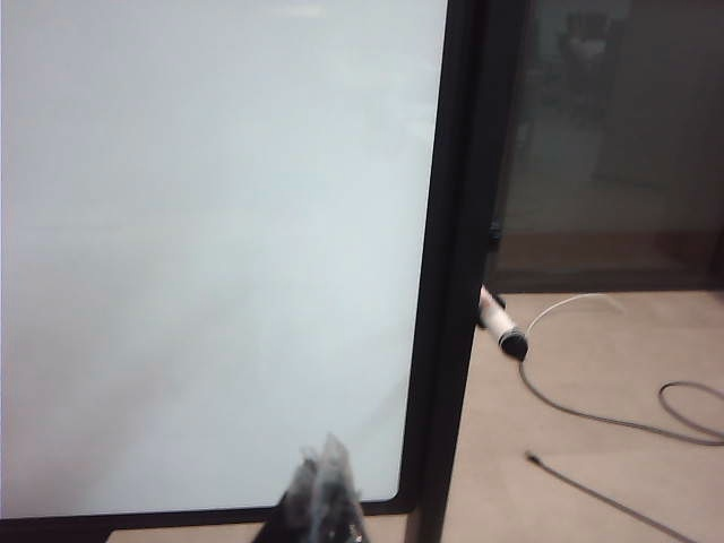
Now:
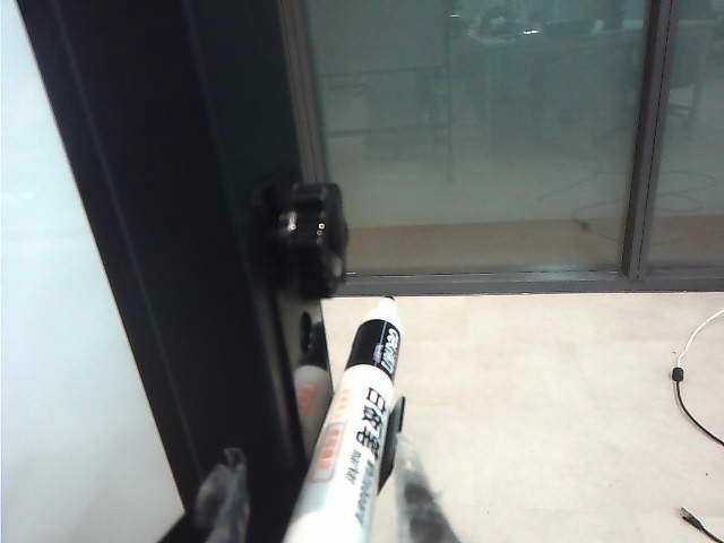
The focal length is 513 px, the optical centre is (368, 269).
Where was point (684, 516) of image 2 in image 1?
[530, 456]
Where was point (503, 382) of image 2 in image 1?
hidden
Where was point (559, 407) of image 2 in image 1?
hidden
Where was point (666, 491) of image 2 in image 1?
[516, 440]
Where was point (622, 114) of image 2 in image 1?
hidden
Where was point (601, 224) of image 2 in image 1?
hidden
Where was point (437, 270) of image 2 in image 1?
hidden
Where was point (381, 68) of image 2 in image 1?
hidden
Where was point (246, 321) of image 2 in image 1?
[483, 256]
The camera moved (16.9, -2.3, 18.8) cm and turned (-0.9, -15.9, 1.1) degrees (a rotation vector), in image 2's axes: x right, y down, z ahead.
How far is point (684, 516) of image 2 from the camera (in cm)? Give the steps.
In image 1: (530, 456)
Lens distortion: small
Corrected for the turn = (530, 456) rotated by (0.9, 15.9, -1.1) degrees = (709, 468)
Parallax in y = 468 − 516 = -48 px
Pixels from centre = 468 − 269 = 199 px
Depth = (focal length × move down − pixels from centre × move ahead) ÷ parallax = (513 × (-2.3) − 199 × 18.8) ÷ (-48) = (-1179.9 − 3741.2) ÷ (-48) = -4921.1 ÷ (-48) = 102.5 cm
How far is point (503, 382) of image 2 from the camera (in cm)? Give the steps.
In image 1: hidden, so can't triangulate
Depth by eye ≈ 142.9 cm
